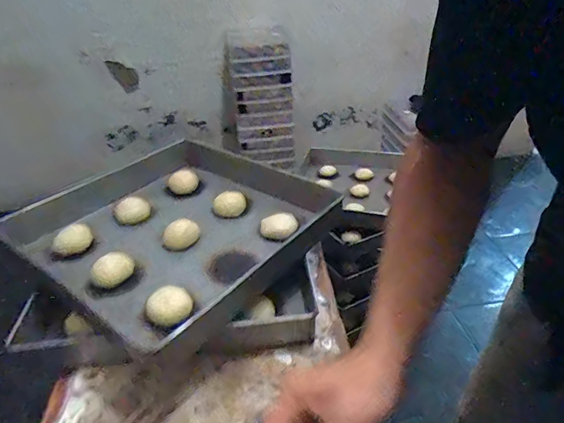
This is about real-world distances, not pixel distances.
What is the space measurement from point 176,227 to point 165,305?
17.6 cm

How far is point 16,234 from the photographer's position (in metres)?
0.703

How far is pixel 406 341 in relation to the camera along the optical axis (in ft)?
1.183

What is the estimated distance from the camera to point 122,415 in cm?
52.3

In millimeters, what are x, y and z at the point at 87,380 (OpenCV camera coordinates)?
(-257, 223, 561)

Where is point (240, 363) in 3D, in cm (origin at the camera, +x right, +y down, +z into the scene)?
(-5.7, 20.7, 57.5)

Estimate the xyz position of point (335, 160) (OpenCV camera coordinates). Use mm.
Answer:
(182, -173, 1447)

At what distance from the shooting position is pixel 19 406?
52.4 cm

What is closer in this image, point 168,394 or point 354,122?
point 168,394

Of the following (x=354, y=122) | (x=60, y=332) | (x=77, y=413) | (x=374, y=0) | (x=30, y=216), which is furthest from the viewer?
(x=354, y=122)

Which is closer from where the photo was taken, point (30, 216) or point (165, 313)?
point (165, 313)

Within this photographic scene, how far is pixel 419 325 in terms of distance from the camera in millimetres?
376

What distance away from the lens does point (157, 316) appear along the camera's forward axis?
555mm

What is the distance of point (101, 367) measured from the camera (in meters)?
0.578

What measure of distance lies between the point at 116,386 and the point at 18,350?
0.130 meters

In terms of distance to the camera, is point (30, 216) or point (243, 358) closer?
point (243, 358)

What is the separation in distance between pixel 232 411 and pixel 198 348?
107 mm

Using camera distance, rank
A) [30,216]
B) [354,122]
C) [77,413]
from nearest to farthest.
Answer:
1. [77,413]
2. [30,216]
3. [354,122]

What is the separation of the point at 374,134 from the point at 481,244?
3.936ft

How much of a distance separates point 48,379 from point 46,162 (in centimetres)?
32.7

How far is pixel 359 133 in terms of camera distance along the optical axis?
153.1 centimetres

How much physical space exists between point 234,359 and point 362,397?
293mm

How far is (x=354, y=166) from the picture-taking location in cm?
143.8
